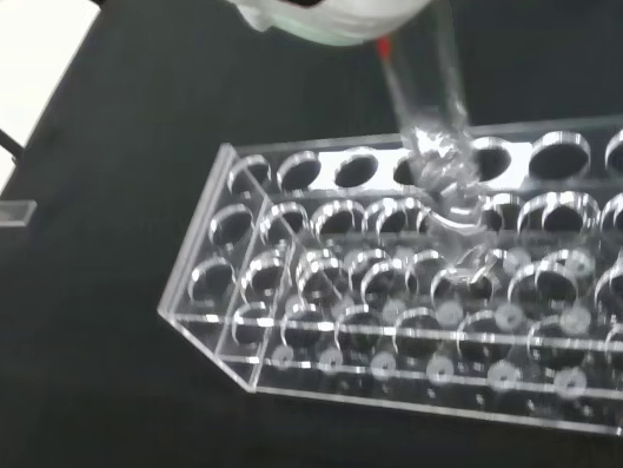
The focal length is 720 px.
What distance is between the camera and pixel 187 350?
347 millimetres

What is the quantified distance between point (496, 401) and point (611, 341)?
0.051 meters

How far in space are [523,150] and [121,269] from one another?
0.232m

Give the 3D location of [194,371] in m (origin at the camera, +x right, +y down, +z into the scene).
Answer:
(-0.055, 0.065, 0.339)

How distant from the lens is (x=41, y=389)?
37.1cm

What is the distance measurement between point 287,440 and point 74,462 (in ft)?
0.360

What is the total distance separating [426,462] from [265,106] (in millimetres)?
234

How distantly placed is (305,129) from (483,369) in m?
0.181

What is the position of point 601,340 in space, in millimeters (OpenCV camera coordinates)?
(96, 35, 243)

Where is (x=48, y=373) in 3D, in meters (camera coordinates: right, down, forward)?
(-0.138, 0.073, 0.375)

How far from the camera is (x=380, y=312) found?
27.7 centimetres

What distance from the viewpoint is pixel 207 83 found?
46.2cm

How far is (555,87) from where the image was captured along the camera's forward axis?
348 mm

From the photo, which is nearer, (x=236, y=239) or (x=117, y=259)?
(x=236, y=239)

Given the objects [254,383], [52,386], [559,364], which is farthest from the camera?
[52,386]

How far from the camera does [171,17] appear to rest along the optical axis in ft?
1.723

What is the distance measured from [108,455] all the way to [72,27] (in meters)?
2.077

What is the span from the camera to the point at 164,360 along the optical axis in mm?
350

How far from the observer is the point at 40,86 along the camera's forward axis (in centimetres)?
206.0

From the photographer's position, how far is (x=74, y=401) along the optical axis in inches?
14.08

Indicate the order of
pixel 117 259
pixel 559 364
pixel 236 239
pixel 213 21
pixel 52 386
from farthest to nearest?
pixel 213 21 → pixel 117 259 → pixel 52 386 → pixel 236 239 → pixel 559 364

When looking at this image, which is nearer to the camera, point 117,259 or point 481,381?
point 481,381

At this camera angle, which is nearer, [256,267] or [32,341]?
[256,267]
